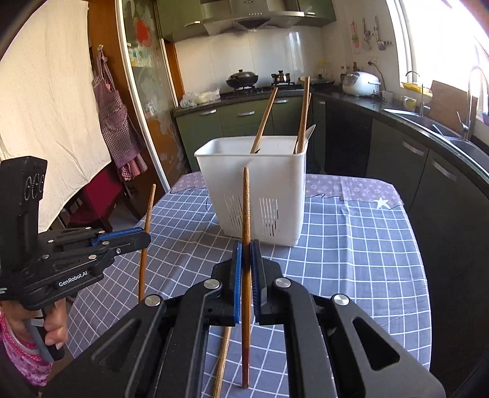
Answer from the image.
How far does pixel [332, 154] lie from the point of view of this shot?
54 inches
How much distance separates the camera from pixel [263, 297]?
3 inches
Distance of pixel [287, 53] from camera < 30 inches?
Nope
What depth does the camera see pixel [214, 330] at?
8 inches
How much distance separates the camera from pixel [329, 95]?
46 inches
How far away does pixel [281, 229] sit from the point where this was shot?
11 inches
